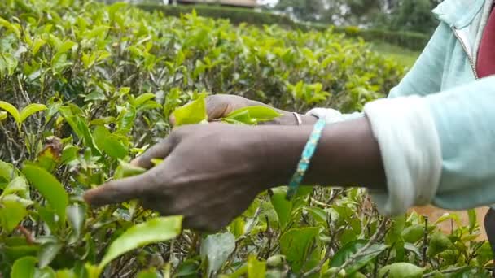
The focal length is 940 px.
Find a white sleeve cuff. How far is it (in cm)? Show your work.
Location: (405, 153)
Opposite edges: (400, 97), (409, 207)
Size in pixels = sqrt((409 - 400)**2 + (207 - 97)**2) = 110 px
True size ~ 10.2 cm
Distance from the camera = focal length * true size / size in pixels = 940 * 10.2 / 110 = 87.2 cm
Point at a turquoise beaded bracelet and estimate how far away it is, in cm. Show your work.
Location: (305, 158)
Opposite edges: (288, 199), (322, 119)
Size in pixels = sqrt((322 - 288)**2 + (199 - 119)**2) = 87 px
True size ~ 8.1 cm
Distance from the camera = focal length * true size / size in pixels = 940 * 8.1 / 87 = 87.5 cm
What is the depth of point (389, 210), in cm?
89.6
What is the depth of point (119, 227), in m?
0.94
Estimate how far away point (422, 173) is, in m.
0.87
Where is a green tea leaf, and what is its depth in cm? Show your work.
Location: (143, 236)
Opposite edges: (98, 266), (181, 219)
Size in pixels = sqrt((181 - 98)**2 + (266 - 219)**2) = 95 px
True size ~ 8.4 cm
Distance from the camera = focal length * true size / size in pixels = 940 * 8.4 / 95 = 83.1 cm
